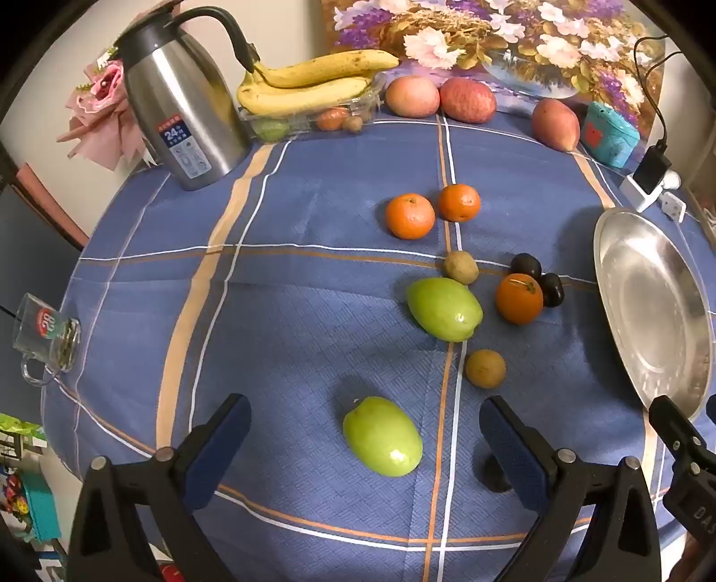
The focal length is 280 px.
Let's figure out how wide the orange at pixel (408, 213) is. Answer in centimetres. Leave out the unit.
3.9
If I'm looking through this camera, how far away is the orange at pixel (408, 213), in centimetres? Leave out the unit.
19.9
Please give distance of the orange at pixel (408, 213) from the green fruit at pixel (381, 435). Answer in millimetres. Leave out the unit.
157
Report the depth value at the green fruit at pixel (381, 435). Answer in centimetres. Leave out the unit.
13.7
